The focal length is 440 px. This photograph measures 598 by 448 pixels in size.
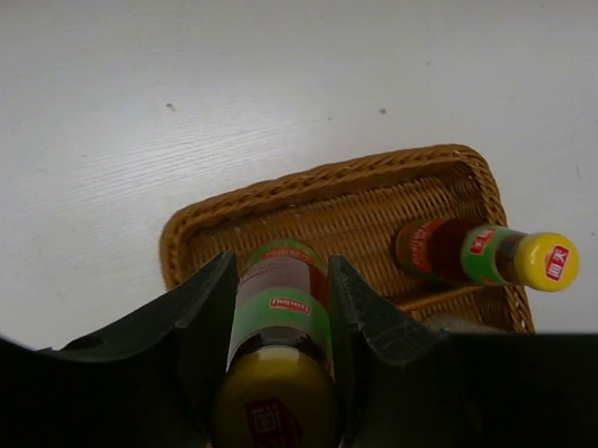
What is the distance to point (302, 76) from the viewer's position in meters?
0.427

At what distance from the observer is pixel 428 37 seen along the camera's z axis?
1.481ft

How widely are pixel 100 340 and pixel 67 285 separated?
350 mm

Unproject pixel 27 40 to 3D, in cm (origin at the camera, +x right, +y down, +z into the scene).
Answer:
(-24.4, -16.5, 38.4)

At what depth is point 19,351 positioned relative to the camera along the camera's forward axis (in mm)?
40

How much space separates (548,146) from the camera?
18.44 inches

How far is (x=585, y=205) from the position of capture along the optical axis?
0.472 meters

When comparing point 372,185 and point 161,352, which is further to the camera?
point 372,185

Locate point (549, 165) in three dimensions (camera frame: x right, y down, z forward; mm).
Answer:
(269, -63, 467)

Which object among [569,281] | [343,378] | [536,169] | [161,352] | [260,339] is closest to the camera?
[161,352]

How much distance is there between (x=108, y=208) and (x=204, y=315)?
32.9cm

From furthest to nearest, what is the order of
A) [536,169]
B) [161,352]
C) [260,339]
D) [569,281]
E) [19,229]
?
[536,169] → [19,229] → [569,281] → [260,339] → [161,352]

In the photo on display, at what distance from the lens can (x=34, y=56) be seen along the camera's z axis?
0.385 meters

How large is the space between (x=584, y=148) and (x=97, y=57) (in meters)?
0.509

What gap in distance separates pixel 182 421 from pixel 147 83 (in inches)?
14.87

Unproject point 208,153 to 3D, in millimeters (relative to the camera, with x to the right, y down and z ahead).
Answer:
(-85, -66, 407)

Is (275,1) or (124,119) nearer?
(124,119)

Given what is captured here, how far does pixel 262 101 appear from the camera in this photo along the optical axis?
0.418 metres

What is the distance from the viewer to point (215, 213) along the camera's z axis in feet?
1.139

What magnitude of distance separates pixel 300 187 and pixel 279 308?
0.225 metres

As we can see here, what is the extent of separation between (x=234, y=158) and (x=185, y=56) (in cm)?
10.8

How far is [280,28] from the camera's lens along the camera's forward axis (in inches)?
16.73

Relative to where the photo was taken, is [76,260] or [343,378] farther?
[76,260]
